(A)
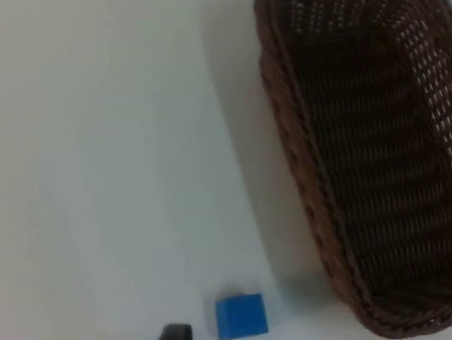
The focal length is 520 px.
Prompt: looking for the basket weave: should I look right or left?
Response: Right.

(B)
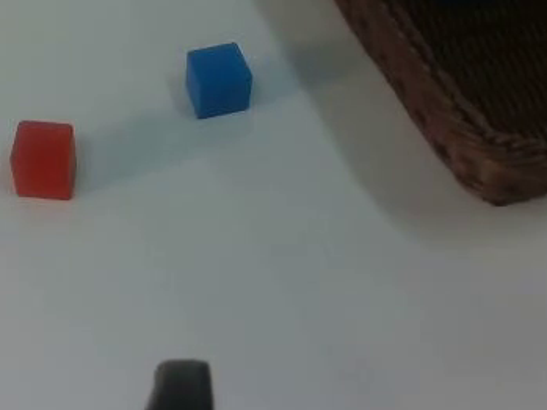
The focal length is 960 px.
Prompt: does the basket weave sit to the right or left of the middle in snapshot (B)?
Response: Right.

